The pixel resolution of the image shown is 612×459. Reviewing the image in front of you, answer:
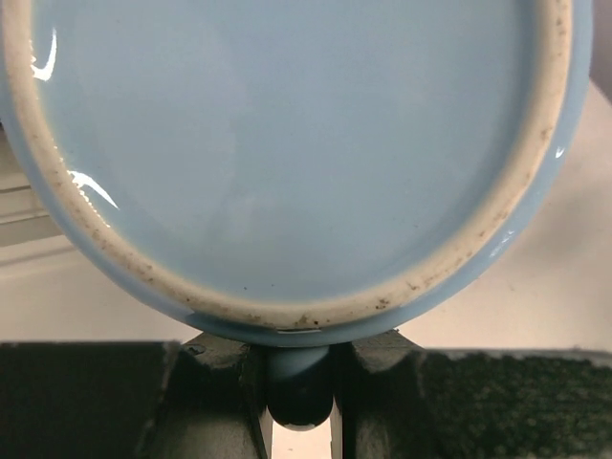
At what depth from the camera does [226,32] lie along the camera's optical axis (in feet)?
0.261

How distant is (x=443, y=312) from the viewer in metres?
0.348

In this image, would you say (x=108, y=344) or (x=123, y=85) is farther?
(x=123, y=85)

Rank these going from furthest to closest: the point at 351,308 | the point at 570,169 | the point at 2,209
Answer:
the point at 570,169, the point at 2,209, the point at 351,308

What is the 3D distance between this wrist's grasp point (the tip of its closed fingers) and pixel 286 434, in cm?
17.6

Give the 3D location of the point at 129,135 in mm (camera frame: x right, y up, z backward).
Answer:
(-37, 21, -79)

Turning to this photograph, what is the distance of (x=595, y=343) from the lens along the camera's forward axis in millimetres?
387

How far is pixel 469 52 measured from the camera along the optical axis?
8.0cm

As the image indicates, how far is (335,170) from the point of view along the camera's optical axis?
7.7 cm

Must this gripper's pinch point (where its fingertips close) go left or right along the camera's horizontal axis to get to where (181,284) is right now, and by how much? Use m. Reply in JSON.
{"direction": "left", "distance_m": 0.026}

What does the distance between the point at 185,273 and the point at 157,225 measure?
1.2cm

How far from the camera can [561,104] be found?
78 mm

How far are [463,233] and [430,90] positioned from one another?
0.106 feet

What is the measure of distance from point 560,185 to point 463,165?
48.9 cm

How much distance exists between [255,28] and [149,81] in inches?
1.00

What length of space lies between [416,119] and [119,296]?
261mm

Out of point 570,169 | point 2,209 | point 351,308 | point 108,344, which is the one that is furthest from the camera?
point 570,169

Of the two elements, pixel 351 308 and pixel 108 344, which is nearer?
pixel 108 344

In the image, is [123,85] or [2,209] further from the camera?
[2,209]

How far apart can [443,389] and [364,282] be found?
1.71 inches

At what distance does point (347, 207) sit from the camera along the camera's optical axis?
76 millimetres

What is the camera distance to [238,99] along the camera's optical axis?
0.079 m

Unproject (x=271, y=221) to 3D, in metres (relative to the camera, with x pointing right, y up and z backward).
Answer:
(-0.007, 0.002, -0.076)

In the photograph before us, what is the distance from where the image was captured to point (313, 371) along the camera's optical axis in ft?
0.284

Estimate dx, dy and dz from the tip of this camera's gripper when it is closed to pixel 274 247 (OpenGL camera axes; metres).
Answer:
(-0.006, 0.015, 0.073)

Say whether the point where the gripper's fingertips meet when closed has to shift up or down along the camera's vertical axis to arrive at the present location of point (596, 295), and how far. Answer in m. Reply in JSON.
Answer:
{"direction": "down", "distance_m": 0.052}

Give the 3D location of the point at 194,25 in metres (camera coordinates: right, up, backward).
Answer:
(-0.024, 0.044, -0.079)
